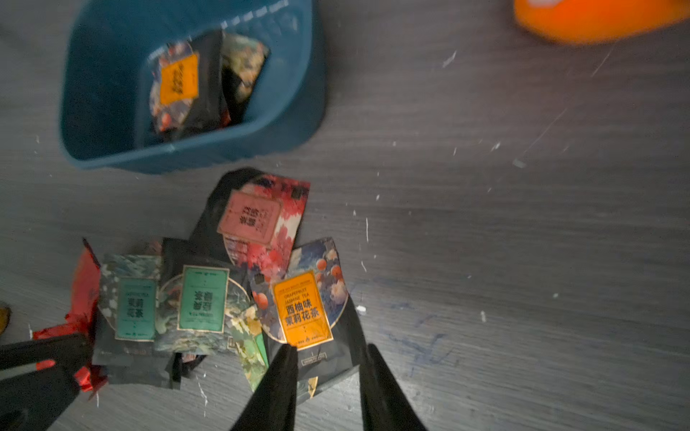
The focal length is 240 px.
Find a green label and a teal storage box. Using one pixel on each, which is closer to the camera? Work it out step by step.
Green label: pixel (205, 282), depth ≈ 20.2 cm
Teal storage box: pixel (120, 30), depth ≈ 24.3 cm
Depths: 20.2 < 24.3
Closer: green label
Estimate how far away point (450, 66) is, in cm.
18.6
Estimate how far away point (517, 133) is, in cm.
16.8
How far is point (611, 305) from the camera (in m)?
0.143
